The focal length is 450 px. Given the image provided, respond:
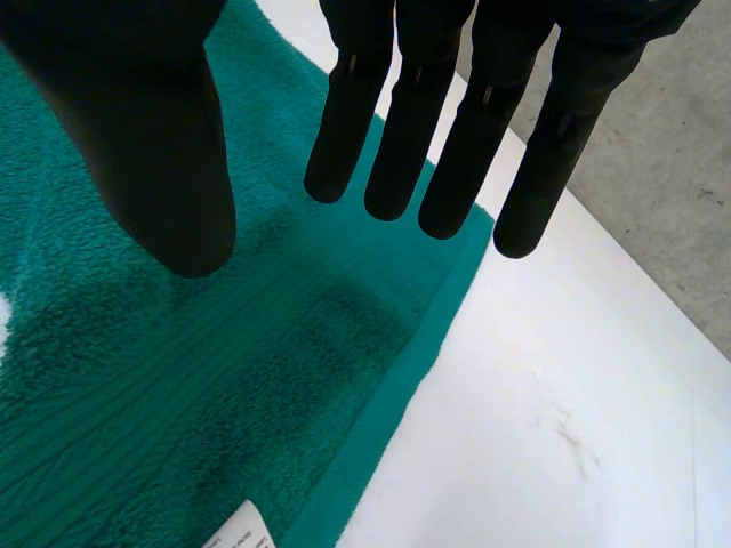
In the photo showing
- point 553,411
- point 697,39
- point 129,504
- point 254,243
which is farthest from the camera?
point 697,39

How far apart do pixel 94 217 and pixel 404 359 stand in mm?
157

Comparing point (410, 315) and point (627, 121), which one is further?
point (627, 121)

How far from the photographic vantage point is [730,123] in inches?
18.68

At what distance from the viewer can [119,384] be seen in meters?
0.150

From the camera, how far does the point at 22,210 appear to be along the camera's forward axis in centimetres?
16.0

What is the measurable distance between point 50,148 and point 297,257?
0.365ft

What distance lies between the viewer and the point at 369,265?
257mm

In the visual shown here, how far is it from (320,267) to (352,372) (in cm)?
5.6

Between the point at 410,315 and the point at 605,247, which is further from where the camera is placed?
the point at 605,247

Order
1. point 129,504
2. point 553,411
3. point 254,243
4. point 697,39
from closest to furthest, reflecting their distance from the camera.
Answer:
point 129,504
point 254,243
point 553,411
point 697,39

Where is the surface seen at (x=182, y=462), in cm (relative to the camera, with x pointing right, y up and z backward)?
(-6.0, -6.5, -15.0)

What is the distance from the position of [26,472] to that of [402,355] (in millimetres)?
162

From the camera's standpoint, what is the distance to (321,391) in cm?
19.8

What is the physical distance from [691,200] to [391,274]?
17.75 inches

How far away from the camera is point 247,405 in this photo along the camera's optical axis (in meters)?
0.174

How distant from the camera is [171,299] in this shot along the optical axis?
174 millimetres

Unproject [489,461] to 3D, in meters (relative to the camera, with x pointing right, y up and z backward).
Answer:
(0.068, -0.102, -0.239)

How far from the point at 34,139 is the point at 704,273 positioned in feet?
2.157

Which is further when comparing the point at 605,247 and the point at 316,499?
the point at 605,247

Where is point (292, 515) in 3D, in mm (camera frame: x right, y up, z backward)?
(-25, -91, -166)

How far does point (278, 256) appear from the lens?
8.57 inches

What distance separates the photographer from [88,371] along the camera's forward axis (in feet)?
0.483
